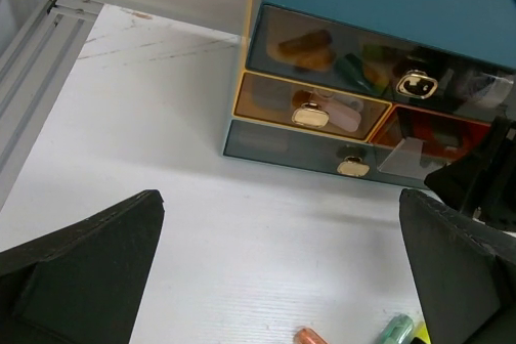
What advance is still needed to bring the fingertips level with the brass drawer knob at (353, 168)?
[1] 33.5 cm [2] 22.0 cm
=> [2] 22.0 cm
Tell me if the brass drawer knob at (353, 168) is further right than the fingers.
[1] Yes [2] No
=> [1] Yes
